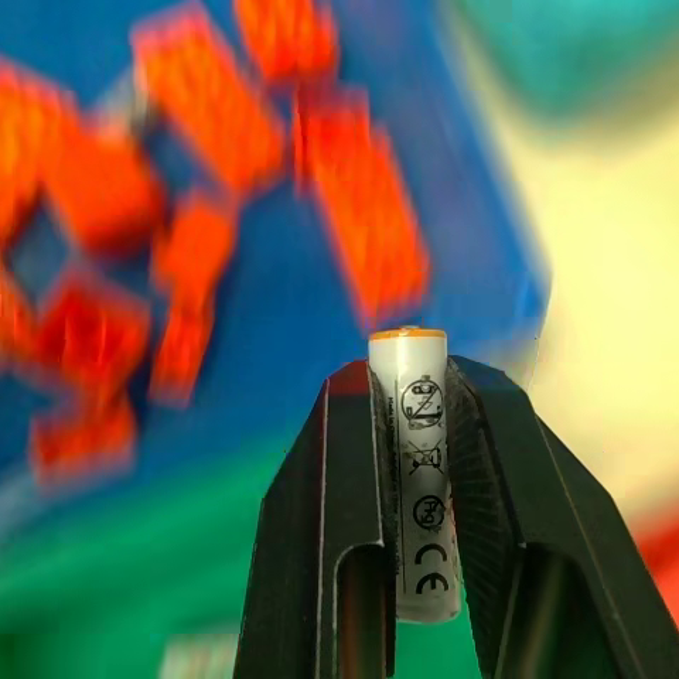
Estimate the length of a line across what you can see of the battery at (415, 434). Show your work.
True size ≈ 4.7 cm
Edges: (406, 328), (432, 622)
Size in pixels = √((432 - 406)² + (622 - 328)²) = 295 px
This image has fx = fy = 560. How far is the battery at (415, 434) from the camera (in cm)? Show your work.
Depth = focal length × true size / size in pixels = 560 × 4.7 / 295 = 8.9 cm
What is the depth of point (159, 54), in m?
0.22
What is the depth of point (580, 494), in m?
0.06
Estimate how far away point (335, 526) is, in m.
0.06
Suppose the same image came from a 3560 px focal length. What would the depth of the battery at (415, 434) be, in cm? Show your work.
Depth = focal length × true size / size in pixels = 3560 × 4.7 / 295 = 56.7 cm
